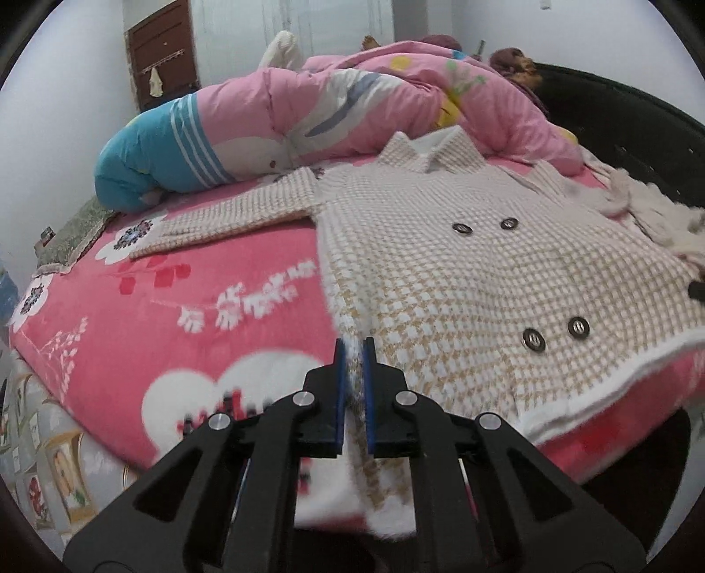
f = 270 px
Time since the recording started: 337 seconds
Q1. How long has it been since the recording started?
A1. It has been 337 seconds since the recording started.

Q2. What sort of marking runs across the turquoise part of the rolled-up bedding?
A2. It has white stripes running across it.

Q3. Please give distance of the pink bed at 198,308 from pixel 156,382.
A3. Around 0.102 meters, point to point.

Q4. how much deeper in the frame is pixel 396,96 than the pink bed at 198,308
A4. by 0.251 meters

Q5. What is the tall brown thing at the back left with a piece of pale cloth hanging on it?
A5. It looks like a wooden door.

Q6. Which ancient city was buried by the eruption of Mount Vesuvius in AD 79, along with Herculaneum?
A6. Pompeii

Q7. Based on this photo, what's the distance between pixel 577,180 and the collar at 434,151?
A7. About 0.483 meters.

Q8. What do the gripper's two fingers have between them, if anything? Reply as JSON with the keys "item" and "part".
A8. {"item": "knitted garment", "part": "edge"}

